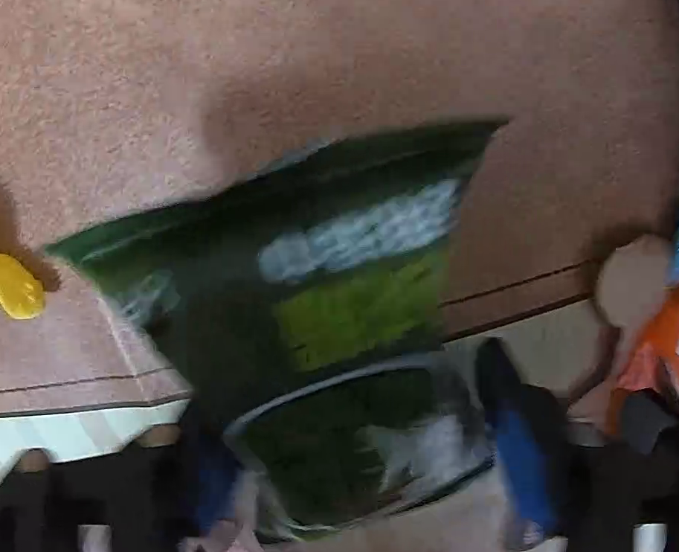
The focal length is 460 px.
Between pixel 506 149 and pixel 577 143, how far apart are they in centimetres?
1.5

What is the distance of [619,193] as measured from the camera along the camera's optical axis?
0.271ft

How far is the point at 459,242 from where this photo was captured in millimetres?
89

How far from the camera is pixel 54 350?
0.104 metres

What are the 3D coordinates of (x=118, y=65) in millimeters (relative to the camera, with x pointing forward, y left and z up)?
(76, 44, 40)

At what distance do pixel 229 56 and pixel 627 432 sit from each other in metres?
0.133

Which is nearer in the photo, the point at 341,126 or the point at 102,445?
the point at 341,126

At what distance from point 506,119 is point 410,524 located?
0.120 m

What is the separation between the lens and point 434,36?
0.073 m

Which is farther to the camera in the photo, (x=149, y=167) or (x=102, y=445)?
(x=102, y=445)

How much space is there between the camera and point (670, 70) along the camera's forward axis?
0.234 ft

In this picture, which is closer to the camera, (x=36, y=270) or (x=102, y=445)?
(x=36, y=270)

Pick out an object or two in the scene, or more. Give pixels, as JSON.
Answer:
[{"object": "dark green snack bag", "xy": [337, 316]}]

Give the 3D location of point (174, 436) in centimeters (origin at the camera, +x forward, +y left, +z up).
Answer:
(8.9, 3.5, -3.4)

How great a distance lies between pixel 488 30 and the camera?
7.1 centimetres

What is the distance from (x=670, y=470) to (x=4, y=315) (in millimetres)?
158

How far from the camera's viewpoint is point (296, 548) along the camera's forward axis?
137 mm

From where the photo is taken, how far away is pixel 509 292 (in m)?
0.094
